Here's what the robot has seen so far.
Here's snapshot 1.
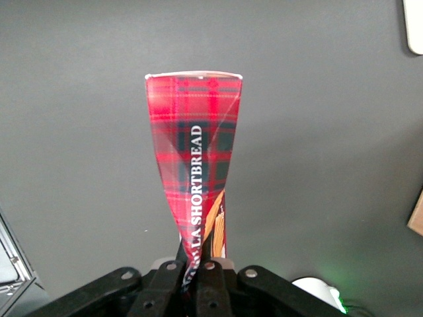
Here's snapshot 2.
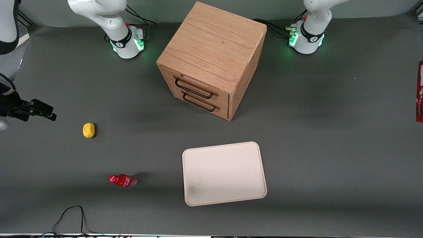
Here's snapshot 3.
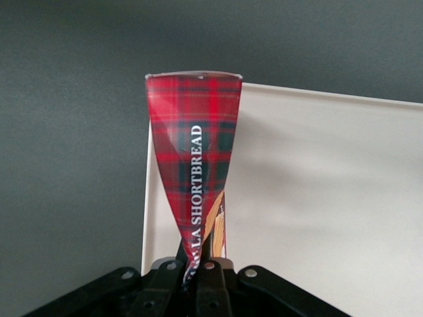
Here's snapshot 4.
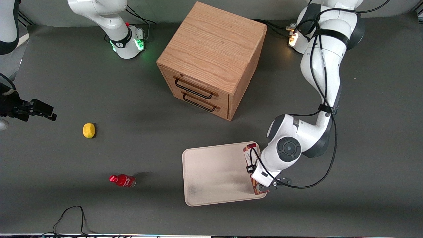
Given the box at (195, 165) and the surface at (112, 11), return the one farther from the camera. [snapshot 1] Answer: The surface at (112, 11)
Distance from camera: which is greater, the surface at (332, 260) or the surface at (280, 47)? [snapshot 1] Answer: The surface at (332, 260)
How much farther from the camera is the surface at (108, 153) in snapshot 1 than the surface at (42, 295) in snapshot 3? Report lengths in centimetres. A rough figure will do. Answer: 33 cm
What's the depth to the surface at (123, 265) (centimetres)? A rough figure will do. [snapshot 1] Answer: 67 cm
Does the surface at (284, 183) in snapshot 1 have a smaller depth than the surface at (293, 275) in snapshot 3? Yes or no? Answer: No
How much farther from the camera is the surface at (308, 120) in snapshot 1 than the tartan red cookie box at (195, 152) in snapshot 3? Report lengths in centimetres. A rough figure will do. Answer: 49 cm
